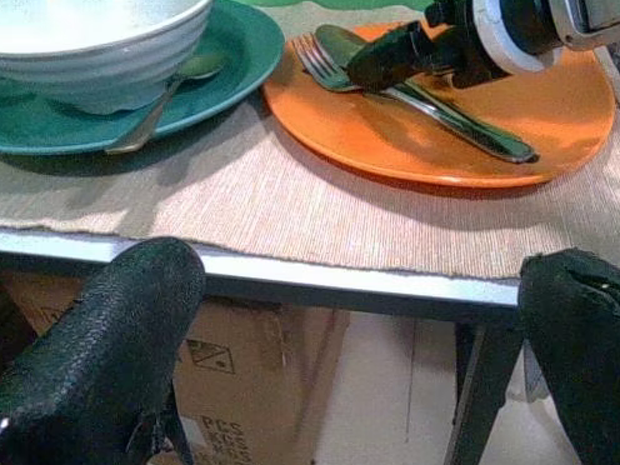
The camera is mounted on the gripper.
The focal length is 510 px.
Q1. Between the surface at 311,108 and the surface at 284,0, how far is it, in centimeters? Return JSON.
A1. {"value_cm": 21}

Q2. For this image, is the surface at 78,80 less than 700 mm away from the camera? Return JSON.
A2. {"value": true}

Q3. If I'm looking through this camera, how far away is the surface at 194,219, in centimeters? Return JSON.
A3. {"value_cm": 26}

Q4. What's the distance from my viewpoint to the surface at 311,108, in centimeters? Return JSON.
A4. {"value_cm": 32}

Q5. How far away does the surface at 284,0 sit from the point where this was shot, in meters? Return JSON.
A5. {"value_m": 0.47}

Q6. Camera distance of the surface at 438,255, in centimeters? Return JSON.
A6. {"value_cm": 24}

